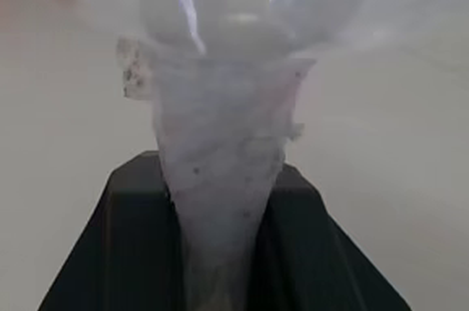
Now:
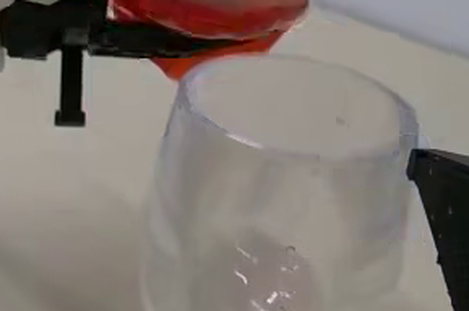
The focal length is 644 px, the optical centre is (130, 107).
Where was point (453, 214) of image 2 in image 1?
on the gripper
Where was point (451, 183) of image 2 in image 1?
on the gripper
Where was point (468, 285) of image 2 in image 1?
on the gripper
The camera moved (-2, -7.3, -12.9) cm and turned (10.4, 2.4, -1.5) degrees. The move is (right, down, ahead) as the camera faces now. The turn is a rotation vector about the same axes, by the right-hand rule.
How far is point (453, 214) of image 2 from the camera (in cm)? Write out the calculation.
Match in image 1: it moves with the camera, so can't triangulate
Depth: about 9.2 cm
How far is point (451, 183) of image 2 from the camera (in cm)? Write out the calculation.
Match in image 1: it moves with the camera, so can't triangulate
Depth: about 9.3 cm
